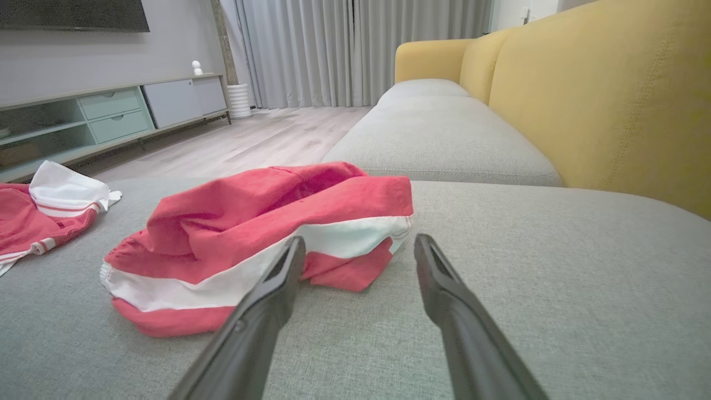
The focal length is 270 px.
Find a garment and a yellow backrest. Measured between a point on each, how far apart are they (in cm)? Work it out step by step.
Garment: at (181, 271), depth ≈ 22.6 cm
Yellow backrest: at (601, 84), depth ≈ 49.8 cm
Difference across the image ≈ 68.4 cm
Depth difference = 49.8 - 22.6 = 27.2 cm
Total distance = √(difference across the image² + depth difference²) = √(68.4² + 27.2²) = 73.6 cm
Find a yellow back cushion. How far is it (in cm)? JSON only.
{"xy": [480, 84], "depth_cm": 151.6}
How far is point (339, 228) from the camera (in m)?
0.205
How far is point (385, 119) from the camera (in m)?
0.917
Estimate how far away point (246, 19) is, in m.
3.333
